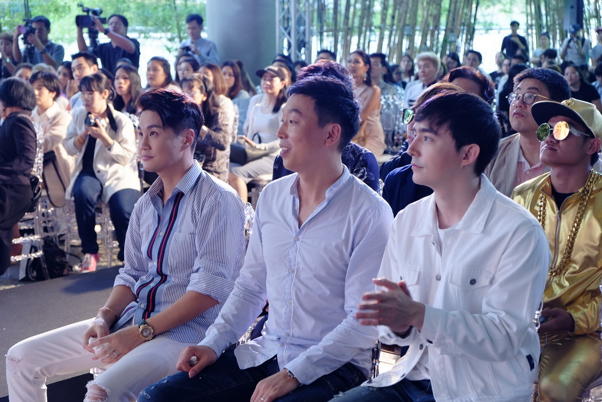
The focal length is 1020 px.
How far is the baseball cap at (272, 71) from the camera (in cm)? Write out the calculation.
Endpoints: (255, 72), (285, 75)
Real size ≈ 22.2 cm
Size in the image = √((285 − 255)² + (75 − 72)²) = 30 px
Distance from the camera = focal length × real size / size in the image = 1020 × 22.2 / 30 = 754.8 cm
